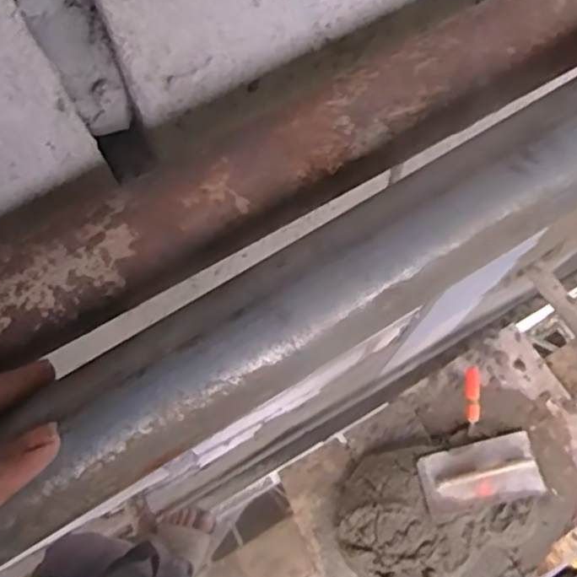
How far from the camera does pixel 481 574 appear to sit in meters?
1.57

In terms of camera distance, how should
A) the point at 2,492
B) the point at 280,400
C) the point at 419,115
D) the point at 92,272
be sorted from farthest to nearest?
1. the point at 280,400
2. the point at 419,115
3. the point at 92,272
4. the point at 2,492

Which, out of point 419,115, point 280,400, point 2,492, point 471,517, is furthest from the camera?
point 471,517

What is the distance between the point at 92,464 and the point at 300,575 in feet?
4.99

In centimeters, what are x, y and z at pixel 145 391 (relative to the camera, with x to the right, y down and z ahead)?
(-4.9, 3.6, 22.1)

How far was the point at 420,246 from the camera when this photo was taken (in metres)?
0.24

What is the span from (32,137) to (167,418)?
0.400 ft

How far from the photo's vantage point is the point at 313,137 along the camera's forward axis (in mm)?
270

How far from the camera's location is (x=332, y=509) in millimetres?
1613

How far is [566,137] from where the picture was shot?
0.25 metres

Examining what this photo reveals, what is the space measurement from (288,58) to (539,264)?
4.122 ft

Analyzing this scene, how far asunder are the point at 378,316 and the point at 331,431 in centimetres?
167.6

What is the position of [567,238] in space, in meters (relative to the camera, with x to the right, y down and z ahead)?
(0.600, -0.108, 1.390)

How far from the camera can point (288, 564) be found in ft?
5.23

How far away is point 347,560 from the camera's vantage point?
5.176 feet

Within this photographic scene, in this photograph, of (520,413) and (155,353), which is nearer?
(155,353)

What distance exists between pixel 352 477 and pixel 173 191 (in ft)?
4.84

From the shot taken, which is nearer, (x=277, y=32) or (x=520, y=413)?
(x=277, y=32)

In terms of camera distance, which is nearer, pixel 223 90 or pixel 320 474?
pixel 223 90

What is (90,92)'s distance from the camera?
0.28m

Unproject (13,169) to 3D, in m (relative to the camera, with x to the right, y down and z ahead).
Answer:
(-0.111, -0.048, 0.258)

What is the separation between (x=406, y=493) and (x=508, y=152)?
1443 mm

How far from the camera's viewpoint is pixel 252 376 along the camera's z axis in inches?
9.06
